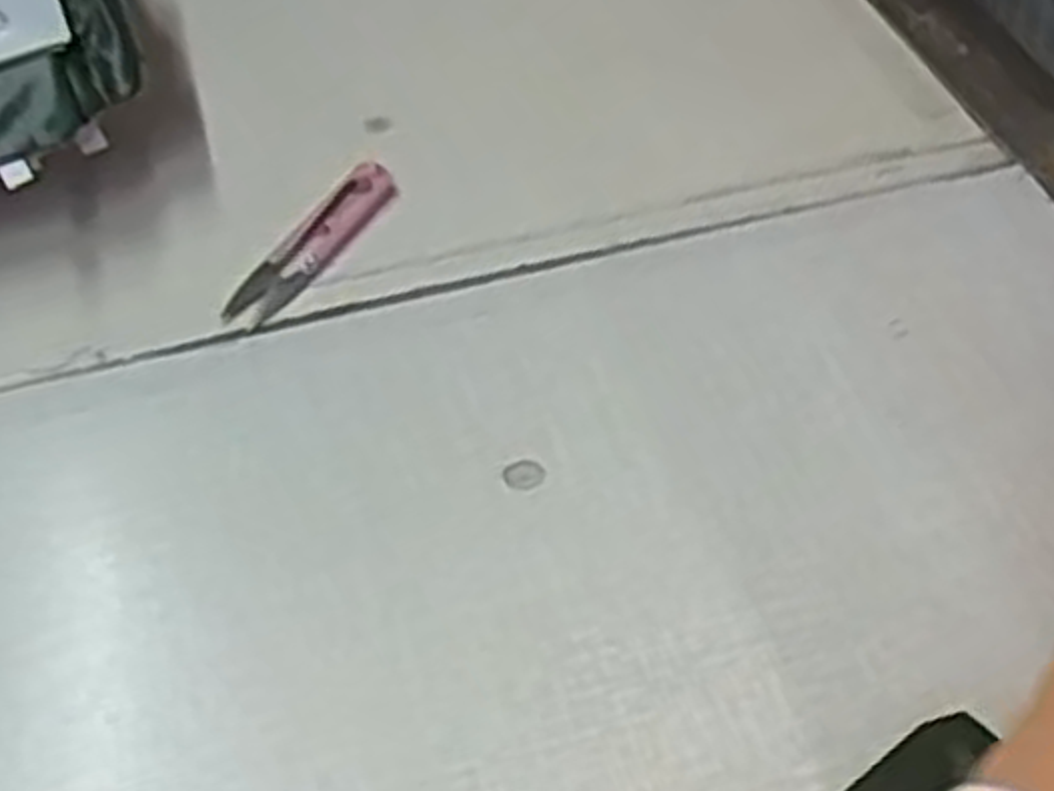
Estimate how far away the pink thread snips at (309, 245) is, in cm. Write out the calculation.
Edge pixels: (383, 165), (225, 325)
True size ≈ 9.3 cm
Size in pixels = √((383 − 225)² + (325 − 165)²) = 225 px
Focal length ≈ 1400 px
Depth = focal length × true size ÷ size in pixels = 1400 × 9.3 ÷ 225 = 57.9 cm
